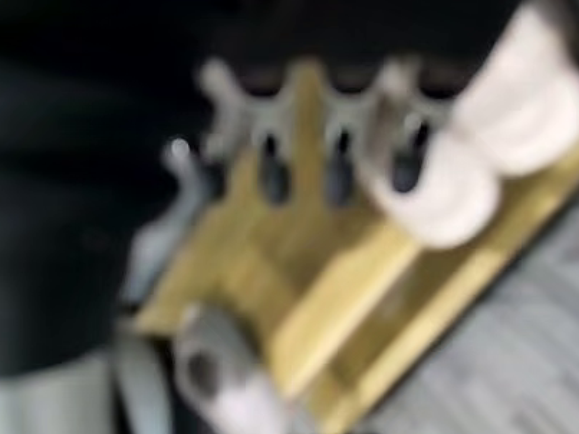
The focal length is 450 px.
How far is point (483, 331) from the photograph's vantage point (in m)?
0.672

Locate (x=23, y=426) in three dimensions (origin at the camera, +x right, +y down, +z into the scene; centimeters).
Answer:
(-10.2, 8.0, 17.2)

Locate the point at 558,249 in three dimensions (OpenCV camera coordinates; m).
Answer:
(0.385, 0.046, 0.630)

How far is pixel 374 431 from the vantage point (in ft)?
2.487

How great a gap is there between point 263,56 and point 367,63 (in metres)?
0.026

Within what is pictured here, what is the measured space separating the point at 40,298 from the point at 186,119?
6.5 cm

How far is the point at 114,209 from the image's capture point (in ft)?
0.395

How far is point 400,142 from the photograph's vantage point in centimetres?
16.1

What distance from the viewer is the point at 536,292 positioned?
634 mm

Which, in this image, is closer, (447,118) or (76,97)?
(76,97)

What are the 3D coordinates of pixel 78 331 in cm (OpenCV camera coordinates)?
(-6.5, 3.6, 14.2)

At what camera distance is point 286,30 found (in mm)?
103

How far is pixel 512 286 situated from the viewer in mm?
662

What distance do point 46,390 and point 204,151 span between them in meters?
0.108

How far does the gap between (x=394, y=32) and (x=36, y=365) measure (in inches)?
5.34

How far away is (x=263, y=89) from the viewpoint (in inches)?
6.02

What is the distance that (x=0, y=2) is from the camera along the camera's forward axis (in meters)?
0.087

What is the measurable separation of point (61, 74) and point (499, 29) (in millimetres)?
89
